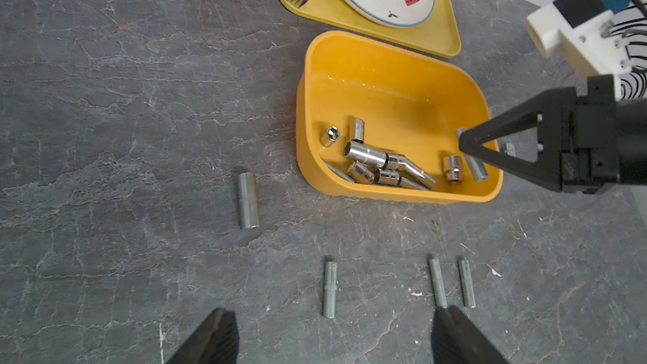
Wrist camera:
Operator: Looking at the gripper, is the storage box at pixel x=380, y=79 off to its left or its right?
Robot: right
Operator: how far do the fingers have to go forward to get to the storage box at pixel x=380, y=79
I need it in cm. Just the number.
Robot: 33.4
